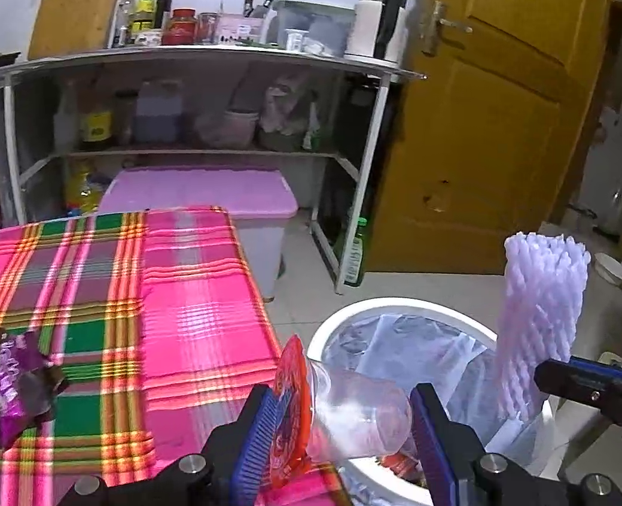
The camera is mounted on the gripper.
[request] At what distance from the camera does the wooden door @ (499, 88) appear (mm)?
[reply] About 1048 mm from the camera.
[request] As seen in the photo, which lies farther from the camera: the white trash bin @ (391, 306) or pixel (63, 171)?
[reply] I think pixel (63, 171).
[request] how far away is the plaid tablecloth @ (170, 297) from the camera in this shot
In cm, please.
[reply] It's about 30.2 cm away.
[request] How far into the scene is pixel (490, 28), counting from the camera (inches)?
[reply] About 36.4 in.
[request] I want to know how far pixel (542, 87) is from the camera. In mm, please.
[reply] Its depth is about 1061 mm.
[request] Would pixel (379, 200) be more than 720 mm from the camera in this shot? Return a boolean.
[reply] true
